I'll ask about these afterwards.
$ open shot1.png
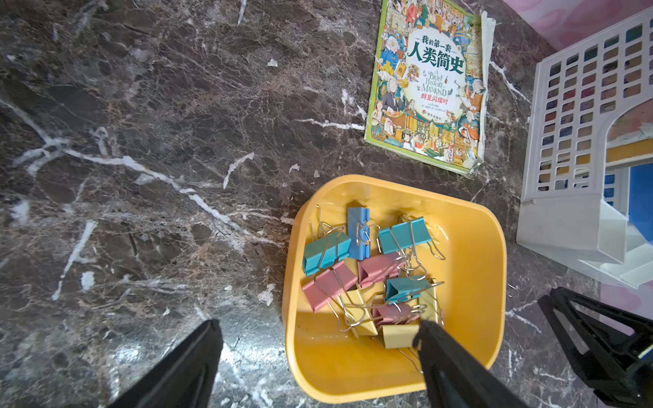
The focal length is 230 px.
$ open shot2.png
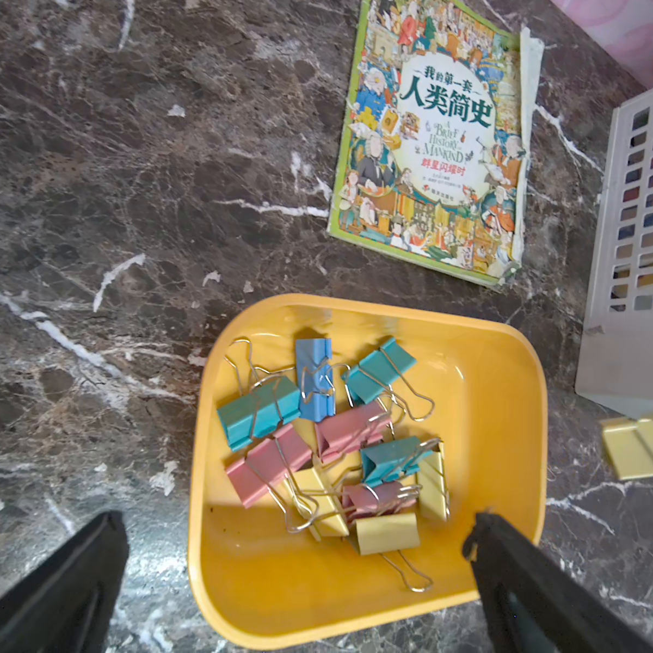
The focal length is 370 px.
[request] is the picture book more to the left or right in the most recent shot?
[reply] Right.
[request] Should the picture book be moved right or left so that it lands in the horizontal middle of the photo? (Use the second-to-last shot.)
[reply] Left.
